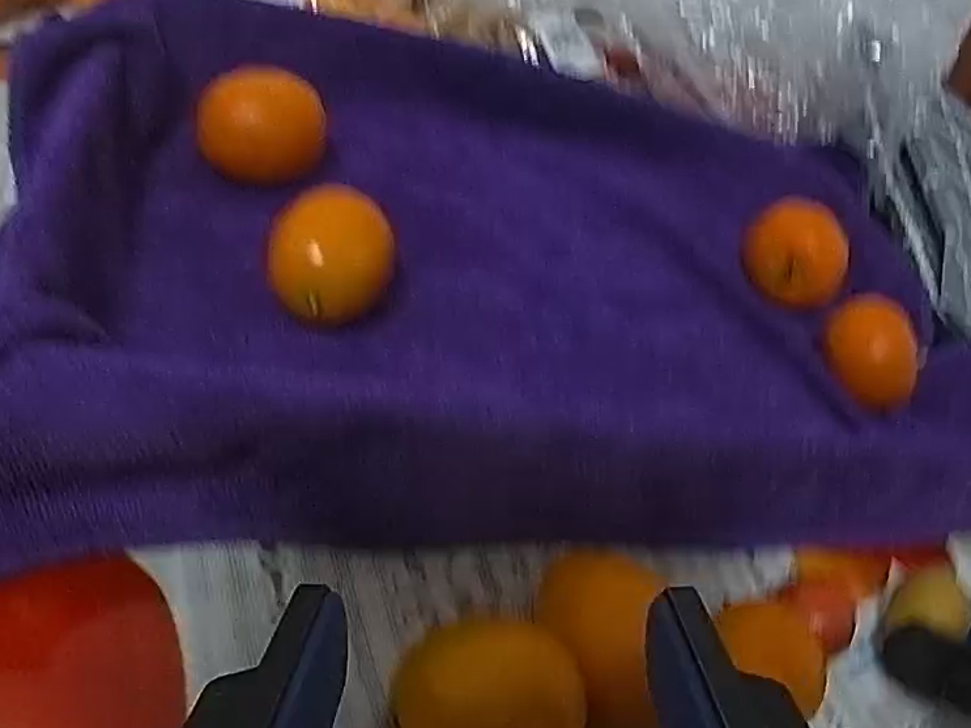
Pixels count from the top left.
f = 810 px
Measured across, the orange at (331, 241) comes to 3.4 cm.
From the orange at (331, 241) to the purple towel at (571, 358) it is 8.0 cm.
Weighing the purple towel at (571, 358) against the orange at (331, 241) for camera distance, the nearer is the orange.
